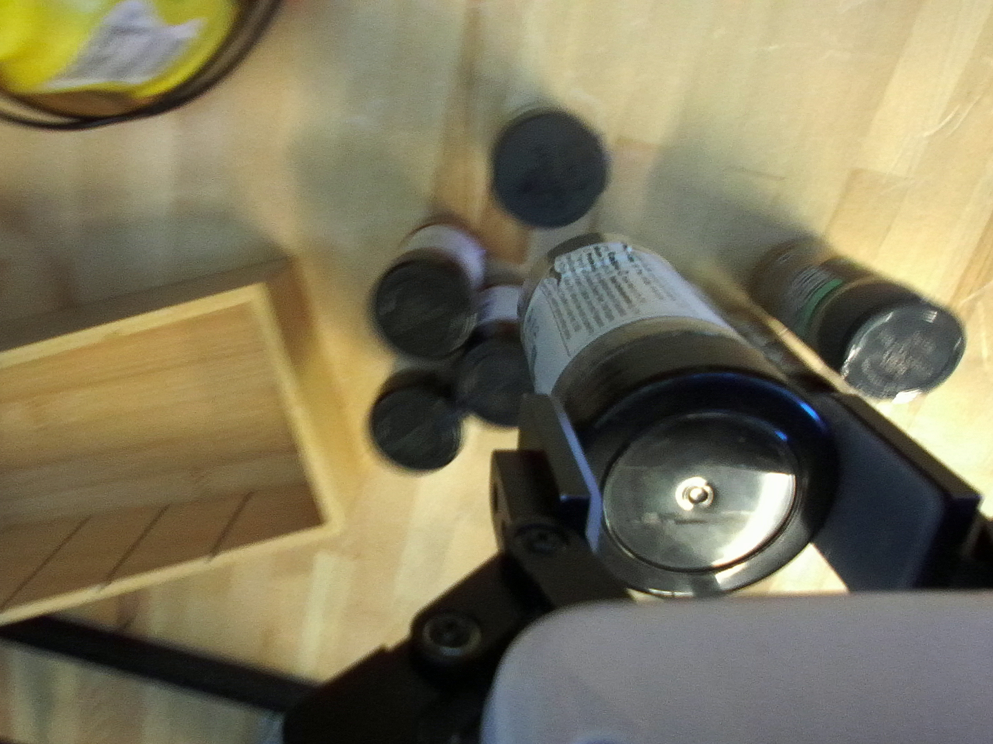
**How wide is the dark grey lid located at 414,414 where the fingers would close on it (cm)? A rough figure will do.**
About 4 centimetres.

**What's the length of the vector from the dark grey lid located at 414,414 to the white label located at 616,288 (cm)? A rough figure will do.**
About 13 centimetres.

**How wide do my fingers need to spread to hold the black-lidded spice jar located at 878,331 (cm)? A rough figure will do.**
About 4 centimetres.

